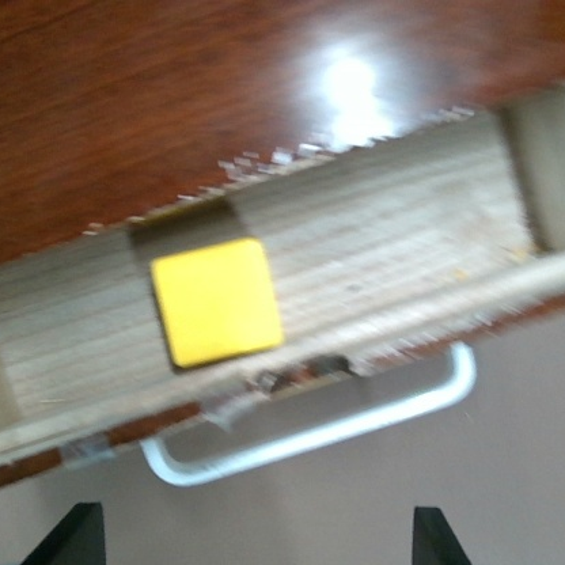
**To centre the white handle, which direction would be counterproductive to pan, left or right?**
right

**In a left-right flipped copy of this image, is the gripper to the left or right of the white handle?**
left

